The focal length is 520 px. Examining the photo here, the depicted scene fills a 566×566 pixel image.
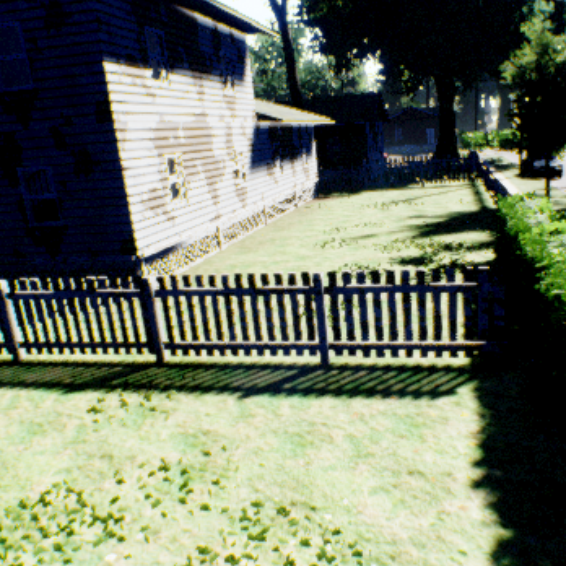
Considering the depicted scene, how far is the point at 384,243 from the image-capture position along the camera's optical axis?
1778cm

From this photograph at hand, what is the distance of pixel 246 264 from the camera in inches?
666

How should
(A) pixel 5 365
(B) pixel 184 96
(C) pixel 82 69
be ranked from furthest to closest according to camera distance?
(B) pixel 184 96 > (C) pixel 82 69 > (A) pixel 5 365

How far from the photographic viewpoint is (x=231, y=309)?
9.41 meters

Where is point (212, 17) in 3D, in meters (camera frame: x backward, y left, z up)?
(-18.07, 2.36, 9.23)

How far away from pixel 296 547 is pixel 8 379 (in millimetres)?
7123

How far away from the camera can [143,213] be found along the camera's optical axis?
47.7ft

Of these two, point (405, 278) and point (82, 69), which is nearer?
point (405, 278)

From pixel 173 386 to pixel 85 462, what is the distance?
81.2 inches

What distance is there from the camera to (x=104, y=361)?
1040 centimetres

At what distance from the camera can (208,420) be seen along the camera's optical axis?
775cm

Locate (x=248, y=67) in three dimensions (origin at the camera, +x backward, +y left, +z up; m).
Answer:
(-21.76, 1.36, 9.06)

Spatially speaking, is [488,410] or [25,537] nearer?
[25,537]

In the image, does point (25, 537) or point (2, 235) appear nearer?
point (25, 537)

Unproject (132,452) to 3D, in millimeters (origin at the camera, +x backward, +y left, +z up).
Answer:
(-7219, 1924, -2215)

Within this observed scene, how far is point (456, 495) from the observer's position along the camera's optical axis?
5.49 meters

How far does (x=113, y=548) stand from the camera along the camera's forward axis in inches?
219

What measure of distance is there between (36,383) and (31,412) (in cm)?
119

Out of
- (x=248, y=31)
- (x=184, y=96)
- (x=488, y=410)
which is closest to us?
(x=488, y=410)

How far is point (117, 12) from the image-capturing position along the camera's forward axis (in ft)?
44.4

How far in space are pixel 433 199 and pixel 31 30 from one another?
1967cm

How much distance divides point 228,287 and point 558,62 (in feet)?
61.7

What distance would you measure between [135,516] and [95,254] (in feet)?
32.6
